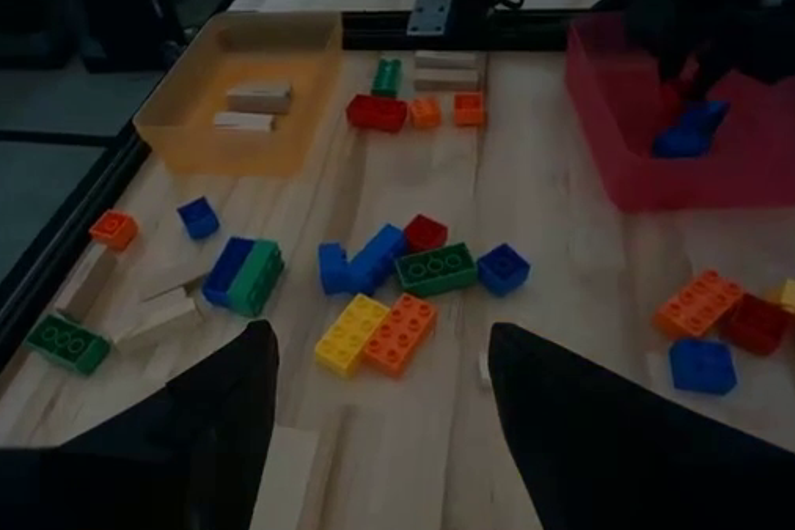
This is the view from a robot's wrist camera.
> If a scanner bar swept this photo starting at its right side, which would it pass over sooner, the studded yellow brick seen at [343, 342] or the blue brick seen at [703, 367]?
the blue brick
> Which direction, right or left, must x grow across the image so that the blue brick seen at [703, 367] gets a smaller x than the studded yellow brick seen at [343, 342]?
left
